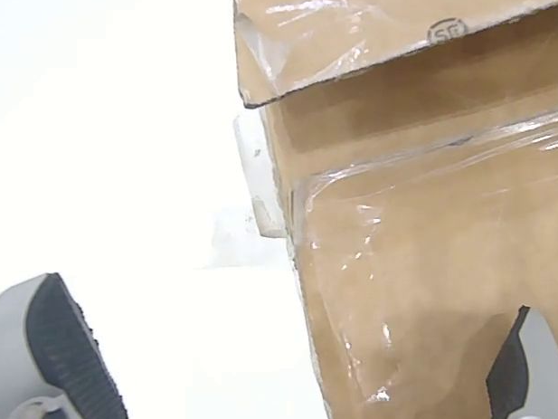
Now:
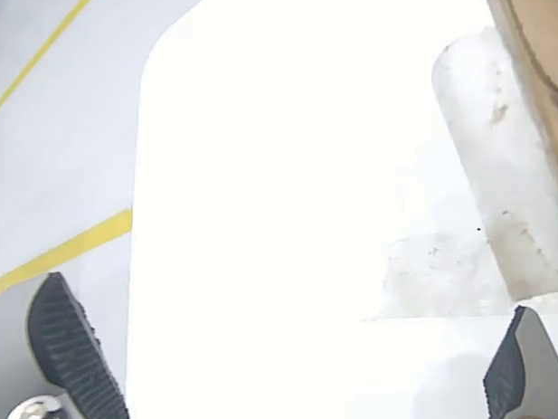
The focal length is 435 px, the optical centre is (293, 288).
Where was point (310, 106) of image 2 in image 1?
[155, 90]
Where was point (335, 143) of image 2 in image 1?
[176, 126]
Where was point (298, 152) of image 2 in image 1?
[144, 129]
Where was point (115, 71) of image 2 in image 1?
out of view
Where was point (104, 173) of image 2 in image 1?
out of view
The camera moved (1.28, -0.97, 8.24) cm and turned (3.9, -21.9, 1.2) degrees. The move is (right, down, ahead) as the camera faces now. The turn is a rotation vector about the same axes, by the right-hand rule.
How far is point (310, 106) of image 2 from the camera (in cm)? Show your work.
Same point in image 1: (155, 90)
Lens distortion: small
With the camera's turn undone = (155, 90) rotated by (-3.9, 21.9, -1.2) degrees = (324, 134)
Parallax in y = 134 - 106 = 28 px
Pixels from centre = 134 - 288 = -154 px
Depth = (focal length * move down - pixels from centre * move ahead) / parallax = (435 * (-0.97) - (-154) * 8.24) / 28 = (-421.95 - (-1268.96)) / 28 = 847.01 / 28 = 30.3 cm
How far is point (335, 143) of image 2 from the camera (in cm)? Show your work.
Same point in image 1: (176, 126)
Lens distortion: small
With the camera's turn undone = (176, 126) rotated by (-3.9, 21.9, -1.2) degrees = (343, 164)
Parallax in y = 164 - 143 = 21 px
Pixels from centre = 164 - 288 = -124 px
Depth = (focal length * move down - pixels from centre * move ahead) / parallax = (435 * (-0.97) - (-124) * 8.24) / 21 = (-421.95 - (-1021.76)) / 21 = 599.81 / 21 = 28.6 cm
